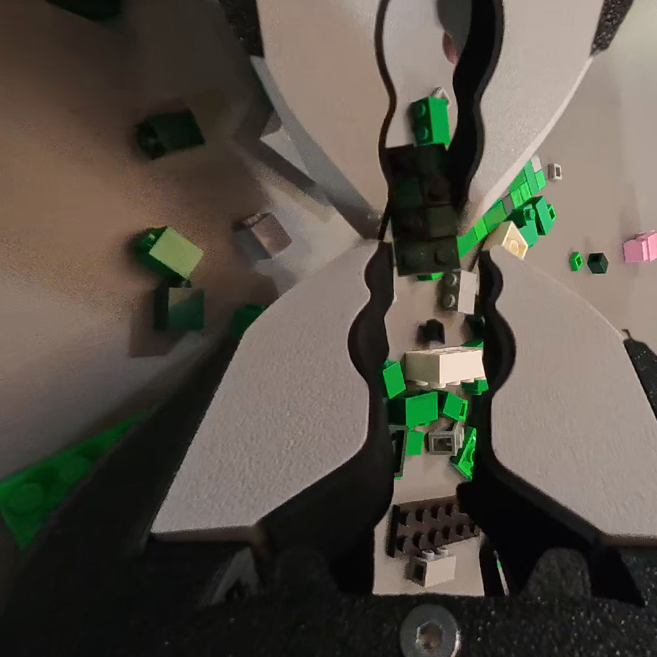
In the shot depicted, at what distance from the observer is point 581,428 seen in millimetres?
71

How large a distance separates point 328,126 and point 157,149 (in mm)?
41

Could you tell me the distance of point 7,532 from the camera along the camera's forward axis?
0.371 ft

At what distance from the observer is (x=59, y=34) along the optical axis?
11.2cm

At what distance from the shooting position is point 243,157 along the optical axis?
137 mm

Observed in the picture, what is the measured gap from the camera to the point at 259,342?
0.097 metres

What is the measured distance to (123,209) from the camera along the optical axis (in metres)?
0.121

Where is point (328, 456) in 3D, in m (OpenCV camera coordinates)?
(0.001, 0.017, 0.074)

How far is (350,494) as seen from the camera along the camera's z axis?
0.072m

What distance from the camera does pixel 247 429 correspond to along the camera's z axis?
0.081 meters

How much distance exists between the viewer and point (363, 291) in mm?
106

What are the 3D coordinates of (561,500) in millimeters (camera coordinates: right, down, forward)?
(31, 22, 63)

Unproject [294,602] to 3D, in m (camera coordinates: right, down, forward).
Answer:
(-0.003, 0.027, 0.056)
